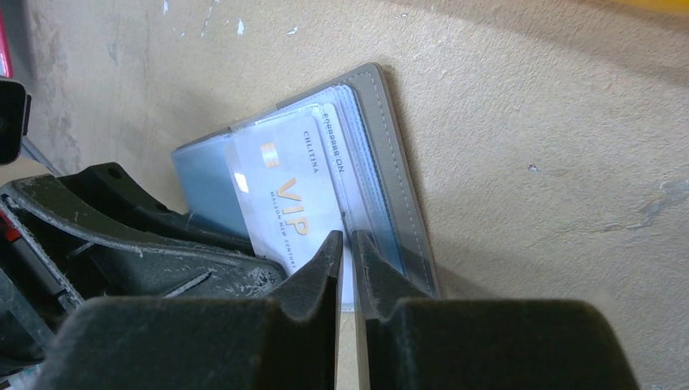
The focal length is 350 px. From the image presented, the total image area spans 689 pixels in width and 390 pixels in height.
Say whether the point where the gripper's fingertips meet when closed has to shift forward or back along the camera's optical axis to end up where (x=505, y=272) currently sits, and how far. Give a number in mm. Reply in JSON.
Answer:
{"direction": "back", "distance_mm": 22}

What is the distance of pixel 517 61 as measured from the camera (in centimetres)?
10.9

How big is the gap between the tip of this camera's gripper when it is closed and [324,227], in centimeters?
1.3

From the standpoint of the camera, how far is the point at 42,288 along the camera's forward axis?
15.7 centimetres

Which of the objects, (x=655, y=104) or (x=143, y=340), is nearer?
(x=143, y=340)

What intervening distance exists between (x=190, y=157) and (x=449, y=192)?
0.491 ft

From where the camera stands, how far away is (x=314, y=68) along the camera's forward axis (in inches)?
6.14

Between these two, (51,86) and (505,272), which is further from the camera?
(51,86)

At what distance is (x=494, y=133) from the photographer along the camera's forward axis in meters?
0.119

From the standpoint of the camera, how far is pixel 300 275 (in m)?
0.095

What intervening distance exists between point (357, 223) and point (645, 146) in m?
0.097

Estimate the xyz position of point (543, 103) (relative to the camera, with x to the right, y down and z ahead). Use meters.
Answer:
(0.059, -0.030, 0.108)

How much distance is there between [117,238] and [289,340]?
5.81 inches

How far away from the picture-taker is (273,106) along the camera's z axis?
177mm

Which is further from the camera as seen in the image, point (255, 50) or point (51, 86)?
point (51, 86)

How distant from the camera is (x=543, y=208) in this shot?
0.378 feet

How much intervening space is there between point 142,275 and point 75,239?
35mm

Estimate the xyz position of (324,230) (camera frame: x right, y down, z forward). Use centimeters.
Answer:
(-1.2, 1.3, 15.7)

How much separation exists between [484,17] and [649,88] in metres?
0.050

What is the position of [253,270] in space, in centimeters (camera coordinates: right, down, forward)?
(-4.6, 3.3, 16.5)

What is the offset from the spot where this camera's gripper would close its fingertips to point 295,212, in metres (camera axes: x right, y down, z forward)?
(-0.024, -0.010, 0.012)

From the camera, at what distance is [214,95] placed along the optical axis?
0.666ft

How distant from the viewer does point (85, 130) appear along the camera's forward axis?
33.2cm

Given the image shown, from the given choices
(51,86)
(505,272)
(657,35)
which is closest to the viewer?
(657,35)

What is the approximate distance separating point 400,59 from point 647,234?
97 millimetres

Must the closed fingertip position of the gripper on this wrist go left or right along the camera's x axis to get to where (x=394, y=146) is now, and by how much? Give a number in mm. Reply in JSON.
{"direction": "right", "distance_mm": 18}

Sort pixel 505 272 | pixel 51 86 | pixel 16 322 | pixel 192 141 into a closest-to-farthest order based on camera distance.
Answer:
pixel 505 272, pixel 16 322, pixel 192 141, pixel 51 86
